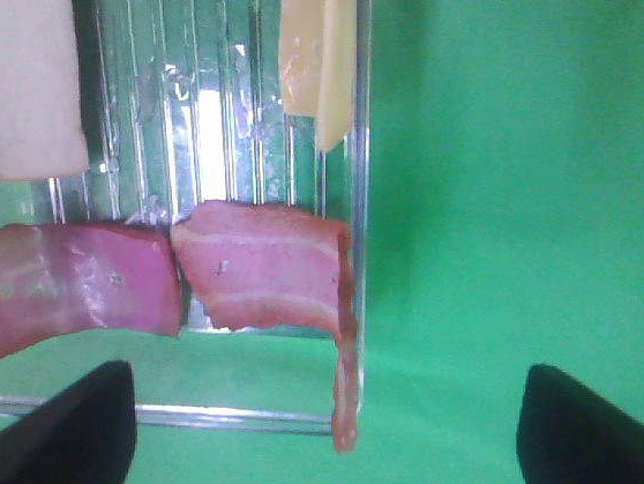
the tray at (186, 124) in-plane TCP correction: 49 millimeters left / 43 millimeters up
the bacon at (37, 283) horizontal side vs hand: left
TCP to the tray at (186, 124) along tool axis: 109 millimeters
forward fingertip travel left to the bacon at (37, 283): 91 millimeters
